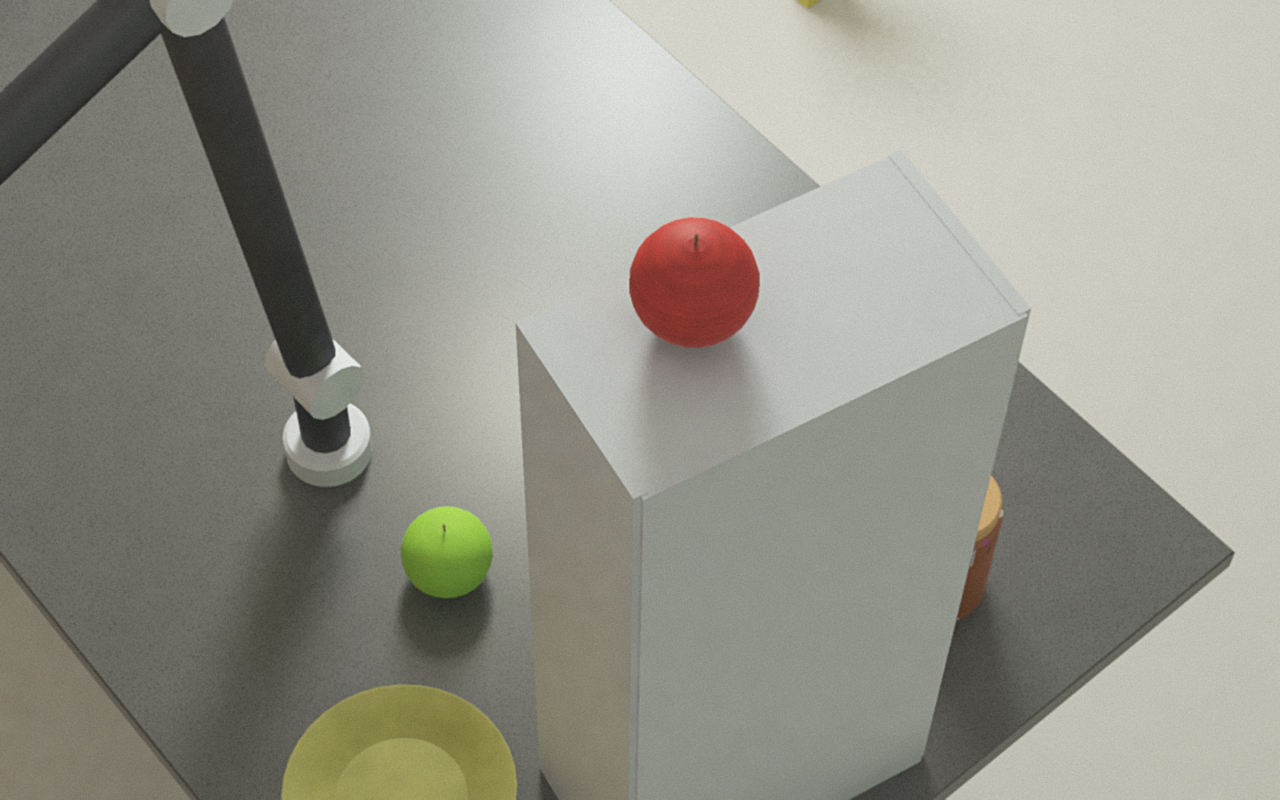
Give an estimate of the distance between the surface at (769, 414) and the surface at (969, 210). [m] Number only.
2.14
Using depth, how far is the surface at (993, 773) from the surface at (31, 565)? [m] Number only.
1.37
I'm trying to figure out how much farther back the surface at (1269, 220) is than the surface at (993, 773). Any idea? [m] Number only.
0.52
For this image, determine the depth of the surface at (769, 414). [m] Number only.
1.52
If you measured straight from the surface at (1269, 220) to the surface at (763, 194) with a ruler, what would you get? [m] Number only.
1.39
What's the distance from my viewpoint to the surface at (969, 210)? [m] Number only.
3.60
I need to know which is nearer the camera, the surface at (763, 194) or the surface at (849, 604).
surface at (849, 604)
